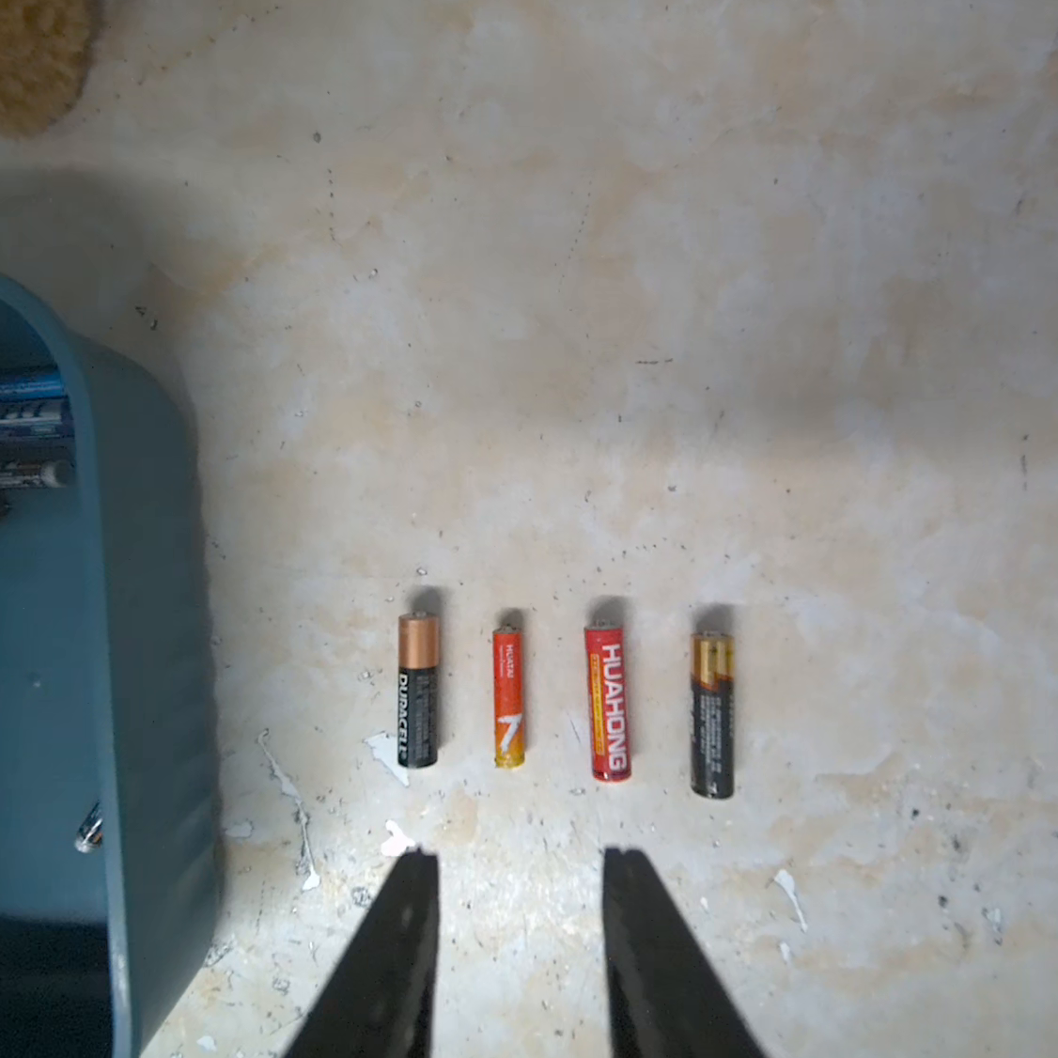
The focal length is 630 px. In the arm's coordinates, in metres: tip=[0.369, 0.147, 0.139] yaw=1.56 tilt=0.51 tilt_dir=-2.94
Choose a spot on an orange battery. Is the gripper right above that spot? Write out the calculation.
Orange battery: pixel (507, 640)
Spot straight below the gripper: (546, 699)
Gap right in the picture ≈ -0.013 m
Gap up in the picture ≈ 0.020 m
Picture right, in the arm's axes = (cos(yaw), sin(yaw)) = (cos(1.56), sin(1.56)) = (0.011, 1.000)
Picture up, in the arm's axes = (-sin(yaw), cos(yaw)) = (-1.000, 0.011)
Move = gap right × picture right + gap up × picture up = -0.013 × (0.011, 1.000) + 0.020 × (-1.000, 0.011) = (-0.020, -0.013) m
New position = tip + move = (0.369, 0.147) + (-0.020, -0.013) = (0.349, 0.134) m
Distance to move = √((-0.020)² + (-0.013)²) = 0.024 m
Lined up (within 0.02 m)? 0.024 ≥ 0.02, so no
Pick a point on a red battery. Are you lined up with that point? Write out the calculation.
Red battery: pixel (601, 636)
Spot straight below the gripper: (546, 699)
Gap right in the picture ≈ 0.018 m
Gap up in the picture ≈ 0.022 m
Picture right, in the arm's axes = (cos(yaw), sin(yaw)) = (cos(1.56), sin(1.56)) = (0.011, 1.000)
Picture up, in the arm's axes = (-sin(yaw), cos(yaw)) = (-1.000, 0.011)
Move = gap right × picture right + gap up × picture up = 0.018 × (0.011, 1.000) + 0.022 × (-1.000, 0.011) = (-0.022, 0.018) m
New position = tip + move = (0.369, 0.147) + (-0.022, 0.018) = (0.347, 0.165) m
Distance to move = √((-0.022)² + 0.018²) = 0.028 m
Lined up (within 0.02 m)? 0.028 ≥ 0.02, so no
